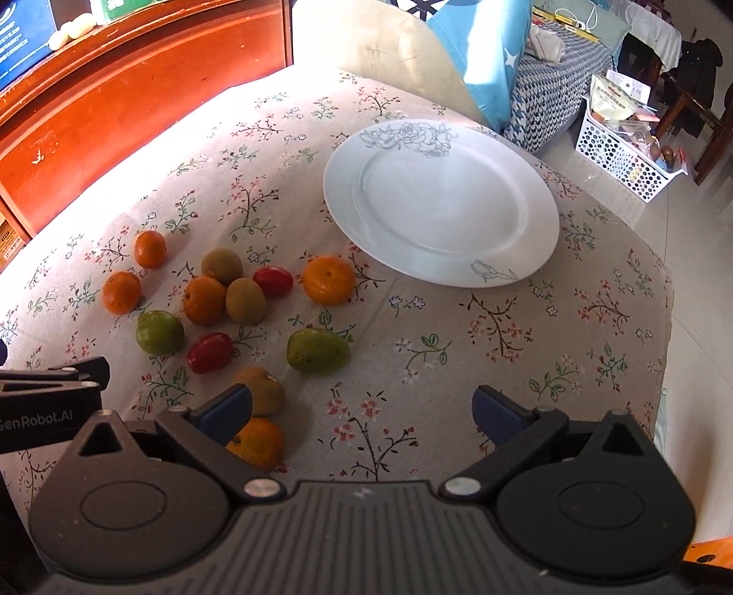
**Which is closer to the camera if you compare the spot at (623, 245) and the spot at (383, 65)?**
spot at (623, 245)

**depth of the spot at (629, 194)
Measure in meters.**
0.87

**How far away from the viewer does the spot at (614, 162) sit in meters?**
0.86

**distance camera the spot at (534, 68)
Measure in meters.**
0.43

